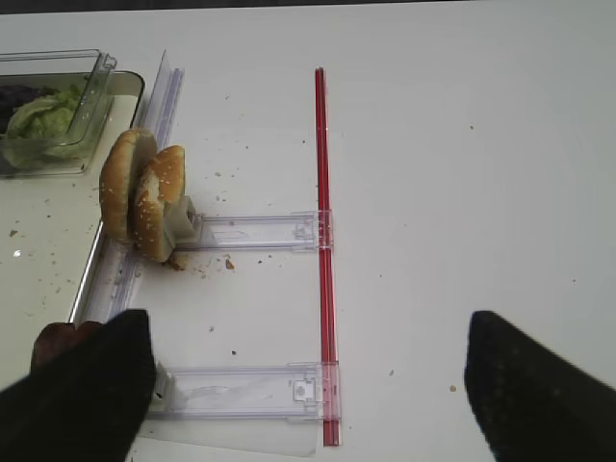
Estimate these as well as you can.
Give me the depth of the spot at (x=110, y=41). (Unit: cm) 58.7 centimetres
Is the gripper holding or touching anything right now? It doesn't appear to be holding anything; only two dark, blurry shapes show at the bottom corners, with nothing between them.
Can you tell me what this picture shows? A white work surface with a red strip and clear plastic pieces on it, two bun pieces standing on edge, a dark reddish-brown item at the lower left, and a clear container of leafy greens at the upper left.
